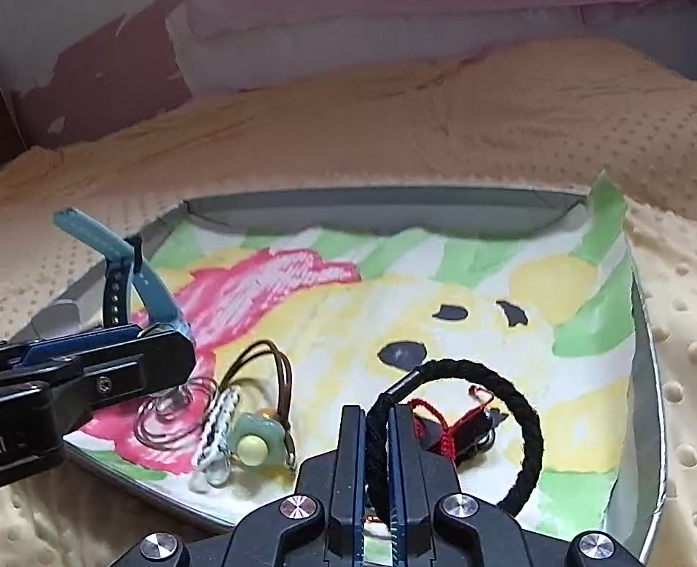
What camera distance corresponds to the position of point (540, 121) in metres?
0.51

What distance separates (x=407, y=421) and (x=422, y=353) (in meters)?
0.10

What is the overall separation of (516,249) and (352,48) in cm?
89.7

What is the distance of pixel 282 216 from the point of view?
1.173 feet

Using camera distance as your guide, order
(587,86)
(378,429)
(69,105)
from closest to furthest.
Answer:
1. (378,429)
2. (587,86)
3. (69,105)

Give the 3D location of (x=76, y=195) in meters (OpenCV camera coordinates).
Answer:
(-0.620, -0.205, 0.871)

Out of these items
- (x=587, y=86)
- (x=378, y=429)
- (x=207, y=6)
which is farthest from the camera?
(x=207, y=6)

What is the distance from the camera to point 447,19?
870 mm

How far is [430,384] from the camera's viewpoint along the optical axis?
0.19m

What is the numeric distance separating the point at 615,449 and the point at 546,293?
0.11m

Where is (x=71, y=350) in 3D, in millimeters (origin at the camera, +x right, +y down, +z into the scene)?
(-103, 24, 143)

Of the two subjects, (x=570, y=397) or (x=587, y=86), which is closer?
(x=570, y=397)

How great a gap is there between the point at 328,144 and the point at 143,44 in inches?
33.76

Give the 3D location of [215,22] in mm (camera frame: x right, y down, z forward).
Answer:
(-354, -688, 1002)

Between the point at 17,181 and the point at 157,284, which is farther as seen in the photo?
the point at 17,181

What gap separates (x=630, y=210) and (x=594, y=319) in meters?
0.14

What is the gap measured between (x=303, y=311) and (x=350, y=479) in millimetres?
173

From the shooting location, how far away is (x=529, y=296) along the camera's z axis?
226mm

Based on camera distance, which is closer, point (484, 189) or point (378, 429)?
point (378, 429)

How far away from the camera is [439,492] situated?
82 mm

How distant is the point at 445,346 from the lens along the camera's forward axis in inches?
8.10

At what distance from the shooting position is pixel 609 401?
14.7 cm

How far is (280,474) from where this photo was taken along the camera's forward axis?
159 millimetres
